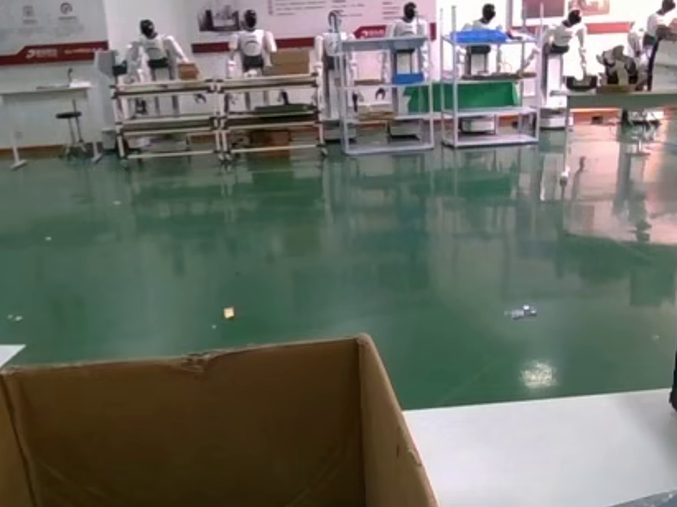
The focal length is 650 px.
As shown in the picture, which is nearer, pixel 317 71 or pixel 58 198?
pixel 58 198

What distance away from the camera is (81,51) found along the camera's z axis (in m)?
6.398

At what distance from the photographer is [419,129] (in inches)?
263.76

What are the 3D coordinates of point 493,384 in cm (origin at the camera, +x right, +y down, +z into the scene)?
(54.6, 46.2, 226.9)

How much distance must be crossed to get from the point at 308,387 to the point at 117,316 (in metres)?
2.729

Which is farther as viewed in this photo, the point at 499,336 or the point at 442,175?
the point at 442,175

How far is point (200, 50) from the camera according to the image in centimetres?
670.3

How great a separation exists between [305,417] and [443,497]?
149mm

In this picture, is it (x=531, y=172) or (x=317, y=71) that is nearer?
(x=531, y=172)

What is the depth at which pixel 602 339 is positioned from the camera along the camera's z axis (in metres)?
2.534

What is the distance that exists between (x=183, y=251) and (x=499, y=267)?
5.920 feet

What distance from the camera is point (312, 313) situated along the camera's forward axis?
2.916 m

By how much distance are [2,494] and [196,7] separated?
687.2 cm

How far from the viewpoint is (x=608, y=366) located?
2.336m

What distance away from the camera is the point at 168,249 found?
3847mm

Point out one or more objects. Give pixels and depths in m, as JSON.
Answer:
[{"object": "box", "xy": [206, 425], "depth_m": 0.427}]

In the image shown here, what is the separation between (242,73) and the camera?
664.7 cm

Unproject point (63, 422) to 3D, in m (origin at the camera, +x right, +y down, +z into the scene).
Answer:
(-0.181, 0.111, 0.419)
